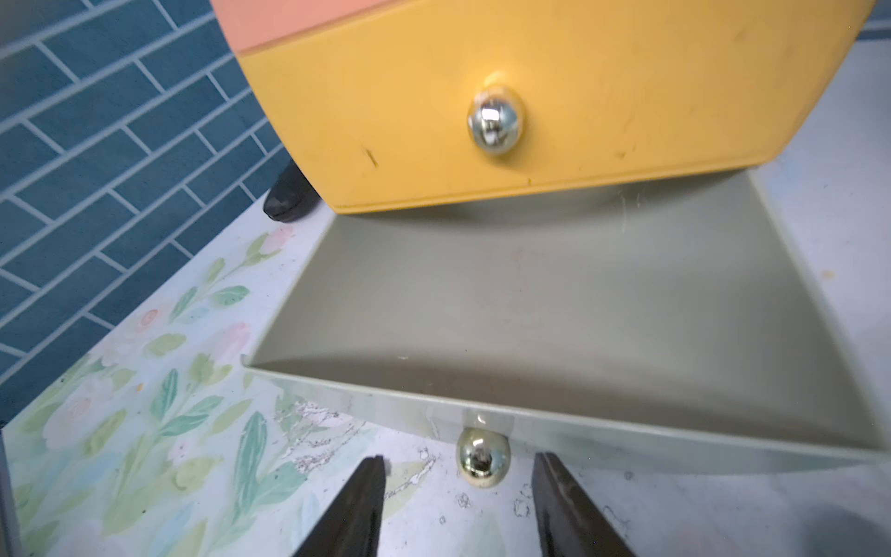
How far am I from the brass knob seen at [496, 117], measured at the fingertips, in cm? About 12 centimetres from the brass knob seen at [496, 117].
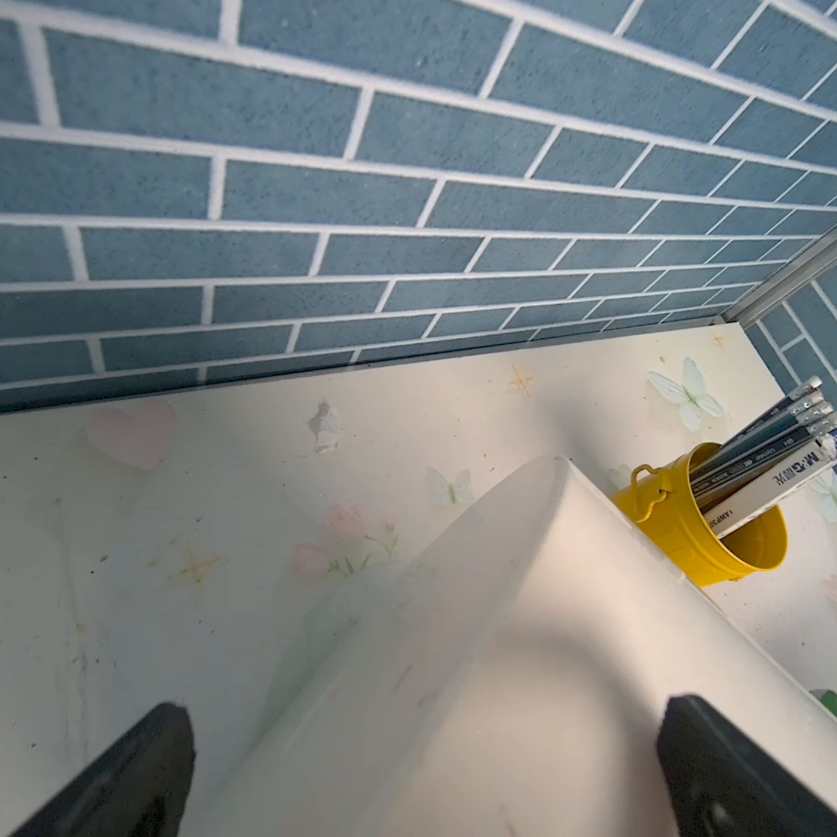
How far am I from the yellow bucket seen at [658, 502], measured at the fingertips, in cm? About 33 centimetres from the yellow bucket seen at [658, 502].
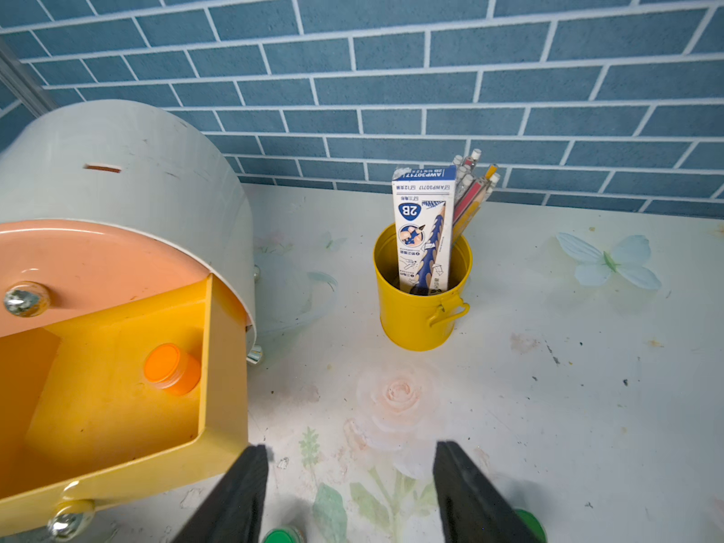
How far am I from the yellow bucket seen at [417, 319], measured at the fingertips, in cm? About 23 centimetres from the yellow bucket seen at [417, 319].
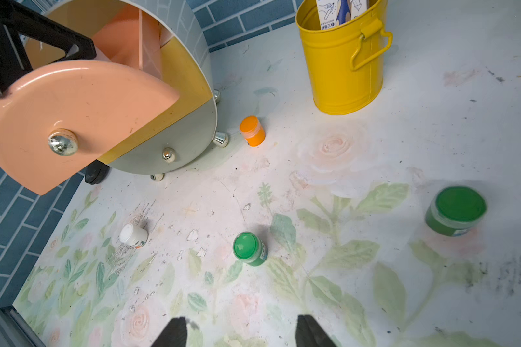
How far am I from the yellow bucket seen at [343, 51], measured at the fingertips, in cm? About 28 centimetres from the yellow bucket seen at [343, 51].
